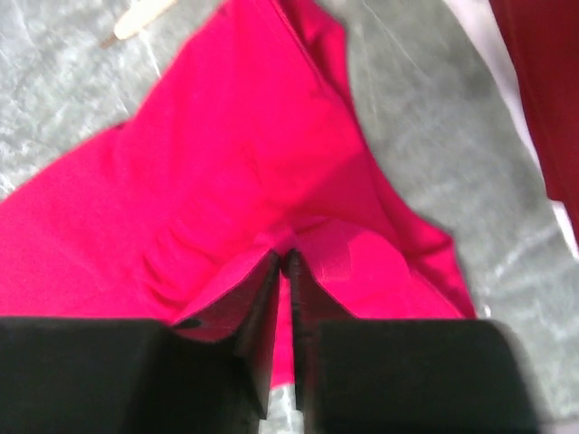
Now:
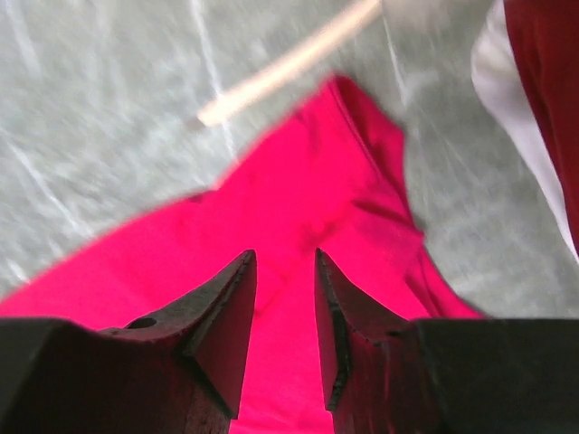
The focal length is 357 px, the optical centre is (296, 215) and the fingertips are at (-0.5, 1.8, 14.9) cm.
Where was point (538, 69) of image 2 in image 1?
out of view
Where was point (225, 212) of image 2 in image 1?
[155, 141]
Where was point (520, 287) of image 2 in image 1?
[478, 194]
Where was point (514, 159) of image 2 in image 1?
[465, 49]
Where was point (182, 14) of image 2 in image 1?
out of view
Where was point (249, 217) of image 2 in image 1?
[182, 144]
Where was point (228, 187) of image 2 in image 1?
[155, 111]
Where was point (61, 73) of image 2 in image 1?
out of view
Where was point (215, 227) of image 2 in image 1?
[146, 160]
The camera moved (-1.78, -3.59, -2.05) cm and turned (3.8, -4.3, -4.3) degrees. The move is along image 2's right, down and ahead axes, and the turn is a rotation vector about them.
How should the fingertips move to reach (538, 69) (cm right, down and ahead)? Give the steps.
Match in image 1: out of view, so can't triangulate
Estimated depth ≈ 14.3 cm
Right of the camera = (x - centre x) * depth / focal length = (538 - 296) * 14.3 / 357 = 9.7 cm
Down from the camera = (y - centre y) * depth / focal length = (69 - 215) * 14.3 / 357 = -5.8 cm
From the fingertips = (right, down, depth) - fingertips = (9.7, -5.8, 14.3) - (-0.5, 1.8, 14.9) = (10.2, -7.6, -0.6) cm
Between the fingers? no
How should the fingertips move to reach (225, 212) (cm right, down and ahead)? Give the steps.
Match in image 1: (155, 141)
Lens distortion: small
Without the rotation = (155, 141) rotated by (-3.8, 4.3, 4.3) degrees = (191, 158)
Shift in y = 158 - 212 = -54 px
Pixels from centre = 158 - 215 = -57 px
Depth = (focal length * move down - pixels from centre * move ahead) / shift = (357 * (-3.59) - (-57) * (-2.05)) / (-54) = (-1281.63 - 116.85) / (-54) = -1398.48 / (-54) = 25.9 cm
Right of the camera = (x - centre x) * depth / focal length = (225 - 296) * 25.9 / 357 = -5.2 cm
Down from the camera = (y - centre y) * depth / focal length = (212 - 215) * 25.9 / 357 = -0.2 cm
From the fingertips = (right, down, depth) - fingertips = (-5.2, -0.2, 25.9) - (-0.5, 1.8, 14.9) = (-4.7, -2.0, 11.0) cm
Between the fingers? no
